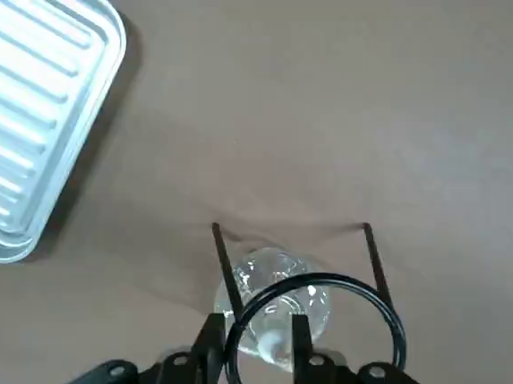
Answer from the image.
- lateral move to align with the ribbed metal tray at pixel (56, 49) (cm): left 14
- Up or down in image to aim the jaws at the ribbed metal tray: up
